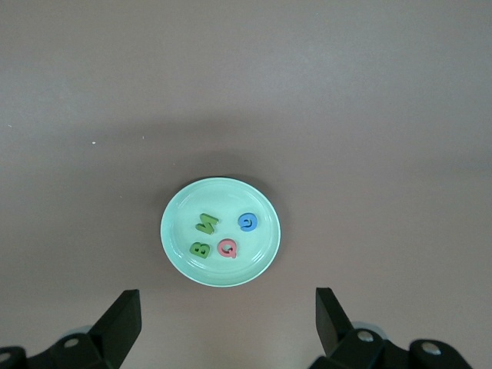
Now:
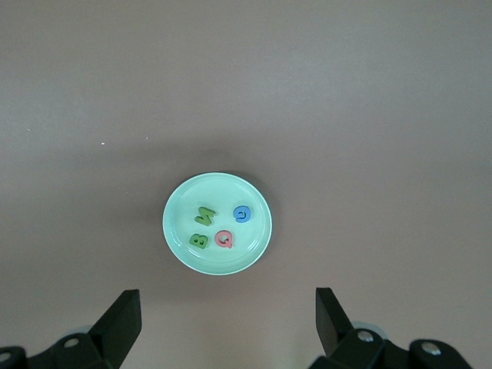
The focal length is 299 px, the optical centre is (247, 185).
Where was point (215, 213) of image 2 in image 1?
[218, 220]
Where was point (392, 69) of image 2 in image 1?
[419, 64]
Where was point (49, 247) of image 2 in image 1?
[37, 255]
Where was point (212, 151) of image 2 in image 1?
[215, 153]
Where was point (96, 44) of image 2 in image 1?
[84, 30]
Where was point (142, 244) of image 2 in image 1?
[138, 252]
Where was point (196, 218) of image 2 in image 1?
[197, 226]
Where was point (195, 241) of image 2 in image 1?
[196, 249]
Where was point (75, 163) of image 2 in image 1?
[64, 164]
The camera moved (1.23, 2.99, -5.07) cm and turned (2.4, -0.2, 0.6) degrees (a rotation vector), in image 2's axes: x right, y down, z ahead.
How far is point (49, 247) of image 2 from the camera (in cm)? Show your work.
In image 1: (37, 255)
Lens distortion: small
Without the rotation = (37, 255) rotated by (-2.4, 0.2, -0.6) degrees = (37, 270)
Disparity in y = 270 − 247 = 23 px
Pixels from centre = 270 − 185 = 85 px
Depth = (focal length × move down − pixels from centre × move ahead) / disparity = (299 × 2.99 − 85 × (-5.07)) / 23 = (894.01 − (-430.95)) / 23 = 1324.96 / 23 = 57.6 cm
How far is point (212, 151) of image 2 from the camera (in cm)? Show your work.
In image 1: (215, 153)
Lens distortion: small
Without the rotation = (215, 153) rotated by (-2.4, 0.2, -0.6) degrees = (216, 166)
Disparity in y = 166 − 151 = 15 px
Pixels from centre = 166 − 185 = -19 px
Depth = (focal length × move down − pixels from centre × move ahead) / disparity = (299 × 2.99 − (-19) × (-5.07)) / 15 = (894.01 − 96.33) / 15 = 797.68 / 15 = 53.2 cm
